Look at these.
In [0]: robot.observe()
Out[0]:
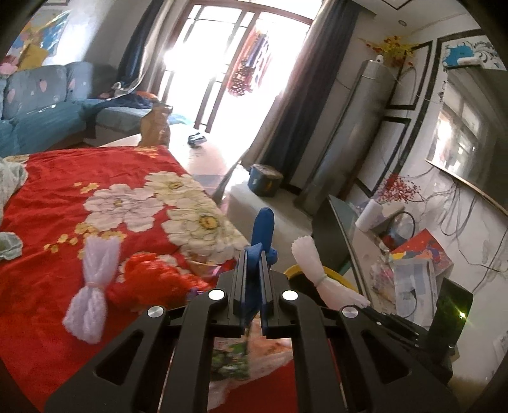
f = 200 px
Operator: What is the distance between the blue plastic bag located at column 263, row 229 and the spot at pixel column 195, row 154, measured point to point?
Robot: Estimated: 108.7 cm.
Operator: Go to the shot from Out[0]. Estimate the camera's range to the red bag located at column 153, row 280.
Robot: The camera is 16.6 cm from the red bag located at column 153, row 280.
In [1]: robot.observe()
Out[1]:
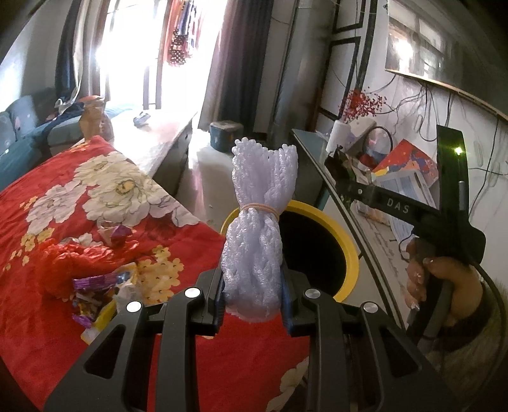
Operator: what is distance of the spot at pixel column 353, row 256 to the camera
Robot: Estimated at 34.0 cm.
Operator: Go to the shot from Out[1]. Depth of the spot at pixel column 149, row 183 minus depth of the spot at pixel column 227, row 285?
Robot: That's about 23.3 cm.
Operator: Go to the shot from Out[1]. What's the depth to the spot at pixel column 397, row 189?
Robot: That's 59.8 cm.
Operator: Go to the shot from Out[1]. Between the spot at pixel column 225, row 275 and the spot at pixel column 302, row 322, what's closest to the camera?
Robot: The spot at pixel column 302, row 322 is the nearer one.
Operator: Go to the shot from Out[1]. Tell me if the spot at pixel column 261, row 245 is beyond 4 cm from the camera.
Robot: Yes
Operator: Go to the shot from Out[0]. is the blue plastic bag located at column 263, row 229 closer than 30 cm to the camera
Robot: Yes
